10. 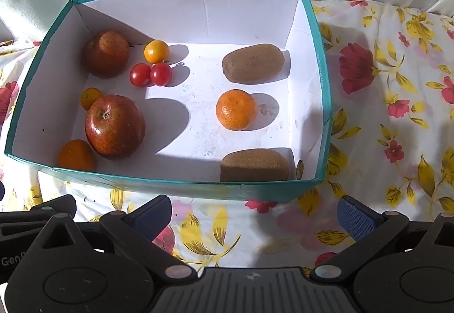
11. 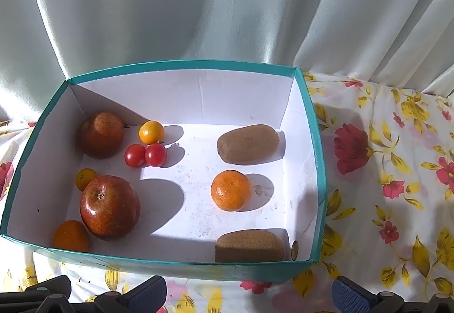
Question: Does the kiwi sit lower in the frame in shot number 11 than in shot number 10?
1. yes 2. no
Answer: 1

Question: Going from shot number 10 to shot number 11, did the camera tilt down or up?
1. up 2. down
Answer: 1

